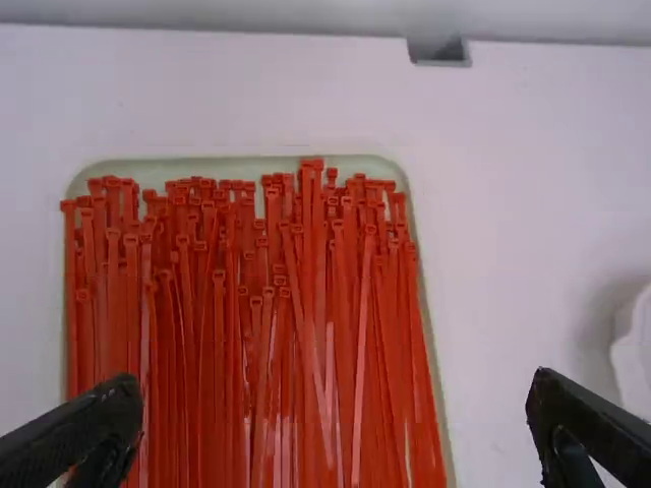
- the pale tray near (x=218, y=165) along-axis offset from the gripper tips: 239 millimeters
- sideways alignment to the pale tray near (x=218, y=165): left 92 millimeters
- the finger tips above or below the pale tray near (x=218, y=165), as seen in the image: below
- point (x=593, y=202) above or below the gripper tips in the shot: above
